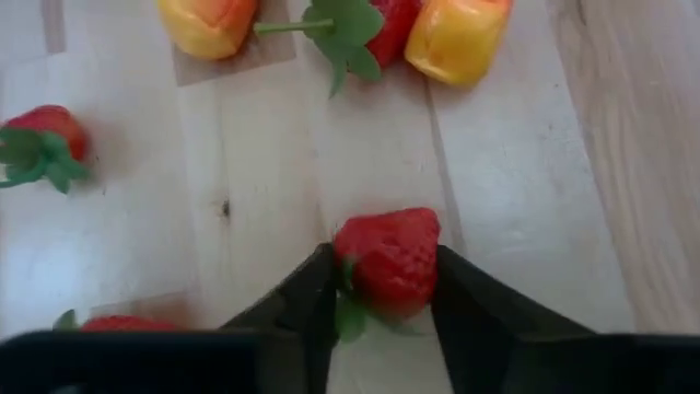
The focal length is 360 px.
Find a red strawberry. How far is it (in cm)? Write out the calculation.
Position in the image: (385, 242)
Opposite edges: (383, 215), (399, 319)
Apparent size = √((399 − 383)² + (319 − 215)²) = 105 px
Actual size ≈ 2.9 cm
Depth = focal length × actual size ÷ apparent size = 360 × 2.9 ÷ 105 = 9.9 cm
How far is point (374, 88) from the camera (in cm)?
12.3
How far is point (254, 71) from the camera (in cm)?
12.9
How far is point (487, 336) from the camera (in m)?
0.065
